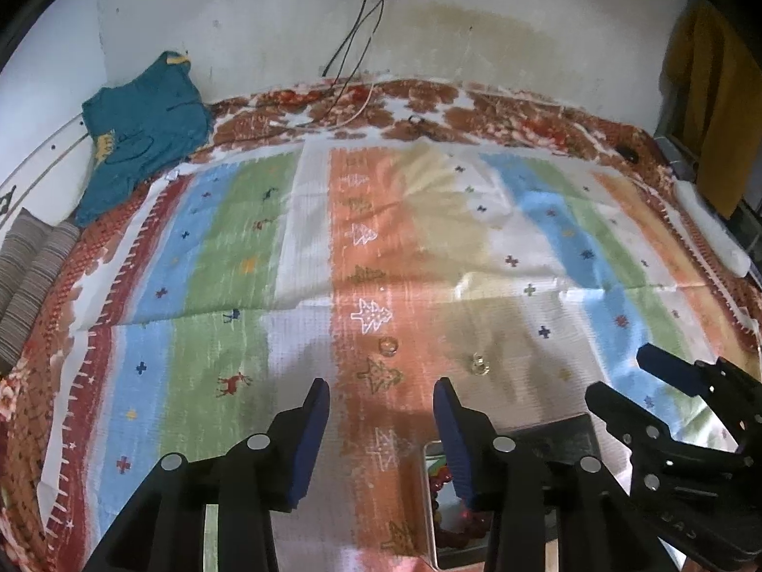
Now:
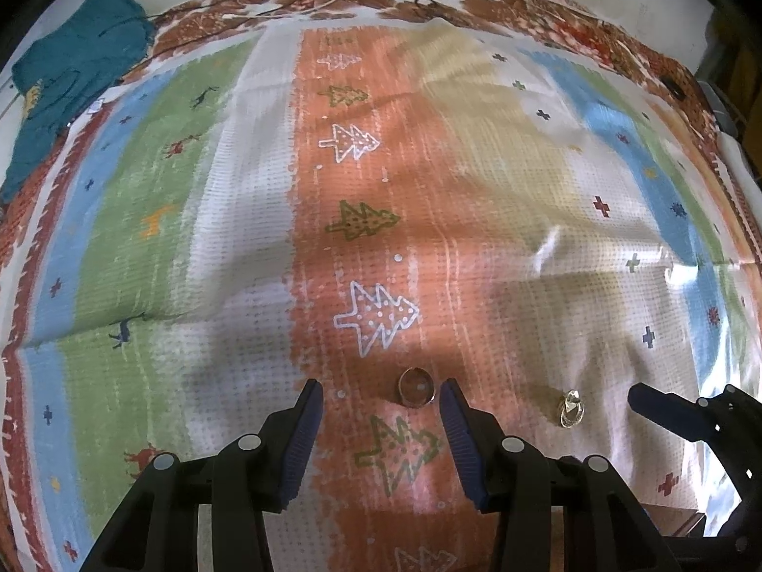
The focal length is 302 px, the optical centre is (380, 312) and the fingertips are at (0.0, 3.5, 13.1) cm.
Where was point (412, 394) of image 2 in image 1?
[387, 351]
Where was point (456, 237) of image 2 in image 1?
[411, 281]
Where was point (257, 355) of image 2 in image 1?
[312, 328]
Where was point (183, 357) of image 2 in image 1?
[273, 326]
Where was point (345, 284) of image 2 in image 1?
[357, 299]
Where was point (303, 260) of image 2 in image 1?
[337, 288]
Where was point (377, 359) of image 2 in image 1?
[371, 335]
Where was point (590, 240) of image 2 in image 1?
[492, 279]
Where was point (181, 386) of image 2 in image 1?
[269, 341]
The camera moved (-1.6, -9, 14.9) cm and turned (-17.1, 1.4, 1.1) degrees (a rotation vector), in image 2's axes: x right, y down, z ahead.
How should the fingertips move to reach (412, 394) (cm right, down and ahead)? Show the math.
Same point in image 1: (387, 351)
Lens distortion: small
Corrected for the turn = (387, 351) rotated by (17.1, -1.4, -1.1) degrees = (379, 260)
Shift in y = 260 - 394 = -134 px
Pixels from centre = 260 - 312 = -52 px
Depth = (focal length * move down - pixels from centre * move ahead) / shift = (302 * (-9) - (-52) * 14.9) / (-134) = (-2718 - (-774.8)) / (-134) = -1943.2 / (-134) = 14.5 cm
Right of the camera = (x - centre x) * depth / focal length = (412 - 380) * 14.5 / 302 = 1.5 cm
Down from the camera = (y - centre y) * depth / focal length = (394 - 312) * 14.5 / 302 = 3.9 cm
From the fingertips = (right, down, depth) - fingertips = (1.5, 3.9, 14.5) - (0.0, 3.5, 13.1) = (1.5, 0.4, 1.4) cm
Between the fingers? maybe
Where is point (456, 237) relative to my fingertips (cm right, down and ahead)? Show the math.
Same point in image 1: (411, 281)
Lens distortion: small
Corrected for the turn = (411, 281) rotated by (17.1, -1.4, -1.1) degrees = (404, 184)
Shift in y = 184 - 237 = -53 px
Pixels from centre = 184 - 312 = -128 px
Depth = (focal length * move down - pixels from centre * move ahead) / shift = (302 * (-9) - (-128) * 14.9) / (-53) = (-2718 - (-1907.2)) / (-53) = -810.8 / (-53) = 15.3 cm
Right of the camera: about 4.0 cm
Down from the camera: about -4.0 cm
From the fingertips = (right, down, depth) - fingertips = (4.0, -4.0, 15.3) - (0.0, 3.5, 13.1) = (4.0, -7.5, 2.2) cm
Between the fingers? no
